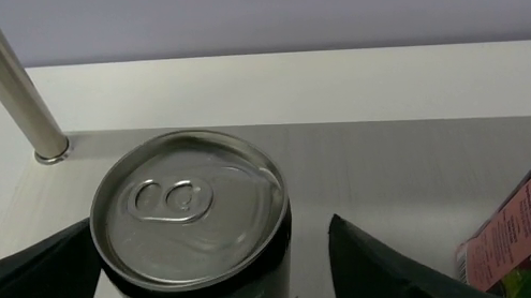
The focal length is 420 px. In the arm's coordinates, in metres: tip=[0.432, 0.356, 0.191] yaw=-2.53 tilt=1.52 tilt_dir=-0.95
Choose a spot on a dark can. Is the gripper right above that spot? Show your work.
Dark can: pixel (189, 207)
Where the gripper would land: (214, 229)
Error right in the image ≈ -0.001 m
Error up in the image ≈ -0.012 m, after correcting for the viewing angle (in raw pixels, the point is above the landing spot)
Image right, in the arm's axes = (cos(yaw), sin(yaw)) = (cos(-2.53), sin(-2.53)) = (-0.819, -0.574)
Image up, in the arm's axes = (-sin(yaw), cos(yaw)) = (0.574, -0.819)
Move = error right × image right + error up × image up = -0.001 × (-0.819, -0.574) + (-0.012) × (0.574, -0.819) = (-0.006, 0.010) m
New position = tip + move = (0.432, 0.356) + (-0.006, 0.010) = (0.426, 0.366) m
Distance to move = √((-0.006)² + 0.010²) = 0.012 m
Lined up (within 0.02 m)? 0.012 < 0.02, so yes
